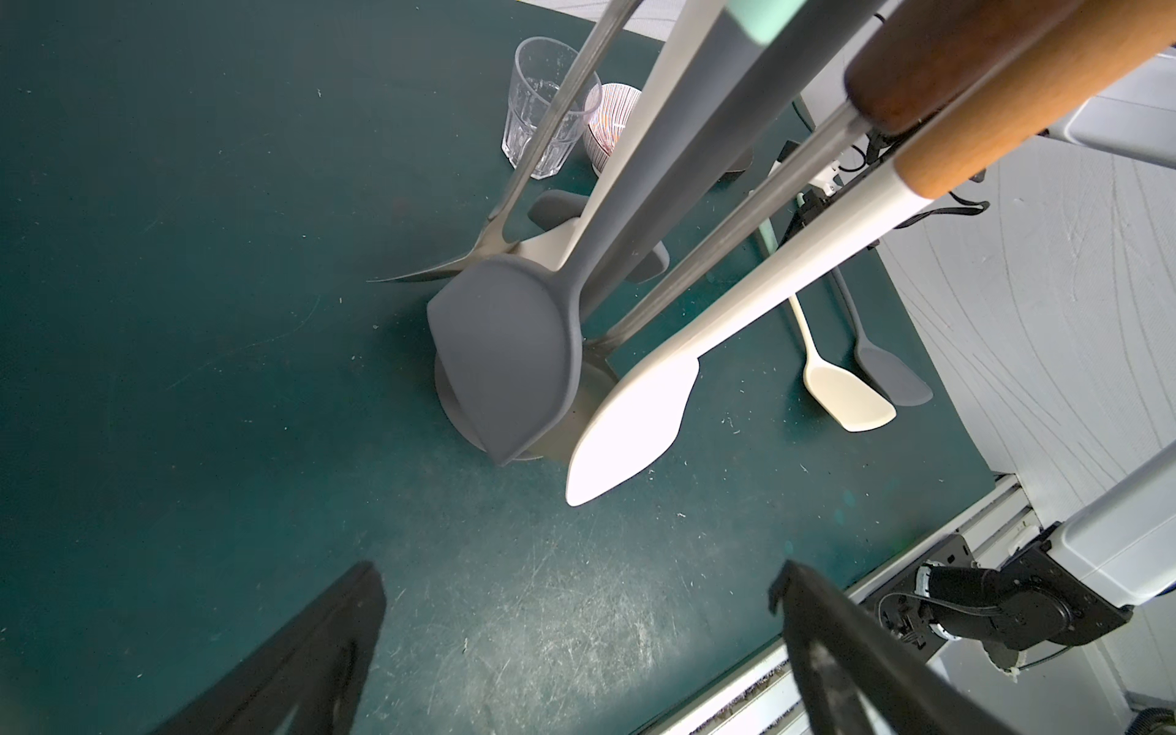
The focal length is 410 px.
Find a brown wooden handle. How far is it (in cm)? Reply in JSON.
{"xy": [949, 149], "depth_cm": 7.8}
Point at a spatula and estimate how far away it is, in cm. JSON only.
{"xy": [1023, 85], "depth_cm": 6.6}
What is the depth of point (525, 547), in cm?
30.6
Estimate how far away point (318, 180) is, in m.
0.336
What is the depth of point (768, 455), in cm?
43.0
